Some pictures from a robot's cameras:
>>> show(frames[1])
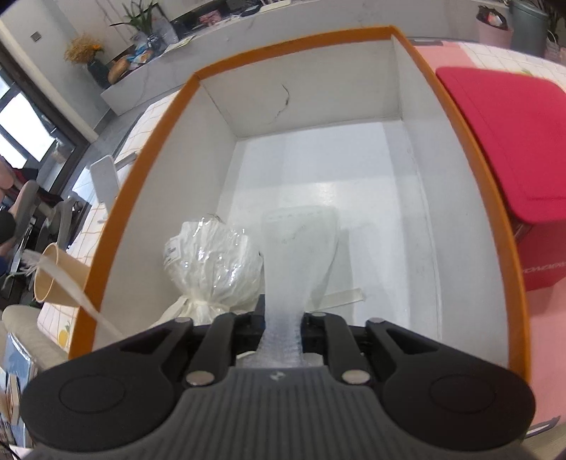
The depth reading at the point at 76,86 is 151.3 centimeters.
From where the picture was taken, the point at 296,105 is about 28.5 centimeters away.
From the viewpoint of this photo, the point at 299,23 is 115.7 centimeters away.
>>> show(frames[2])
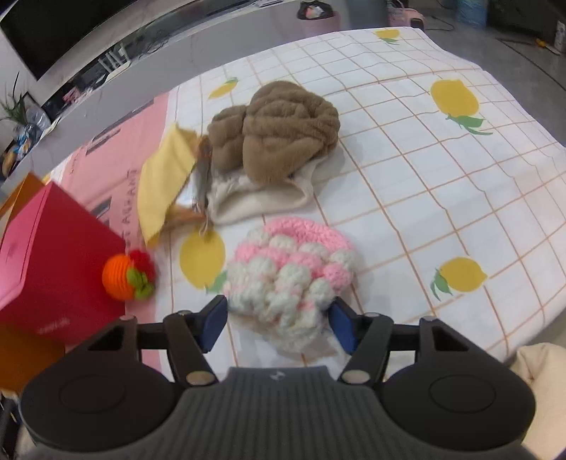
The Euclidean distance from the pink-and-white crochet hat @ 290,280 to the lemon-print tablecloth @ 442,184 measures 16.9 centimeters.
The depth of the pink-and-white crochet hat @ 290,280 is 12.5 centimeters.
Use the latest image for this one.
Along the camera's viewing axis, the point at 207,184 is 24.7 centimeters out.
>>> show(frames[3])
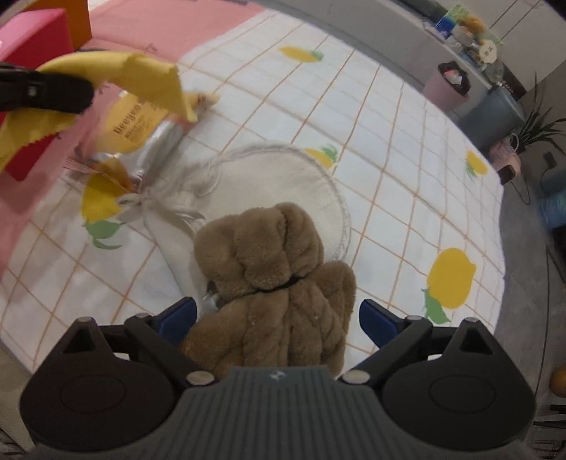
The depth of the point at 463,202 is 28.4 centimeters.
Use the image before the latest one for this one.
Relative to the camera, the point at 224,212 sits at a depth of 23.2 centimeters.
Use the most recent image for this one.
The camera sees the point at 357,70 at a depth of 31.1 centimeters.
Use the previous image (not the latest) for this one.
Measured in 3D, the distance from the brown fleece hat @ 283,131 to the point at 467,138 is 19.6 centimeters.
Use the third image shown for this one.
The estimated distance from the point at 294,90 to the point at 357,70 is 13.2 centimeters.
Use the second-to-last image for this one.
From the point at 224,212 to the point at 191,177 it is 4.8 centimeters.
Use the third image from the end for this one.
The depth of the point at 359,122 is 28.7 centimeters.
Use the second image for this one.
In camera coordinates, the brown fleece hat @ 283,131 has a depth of 20.0 centimeters.
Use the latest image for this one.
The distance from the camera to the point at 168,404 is 4.5 centimeters.
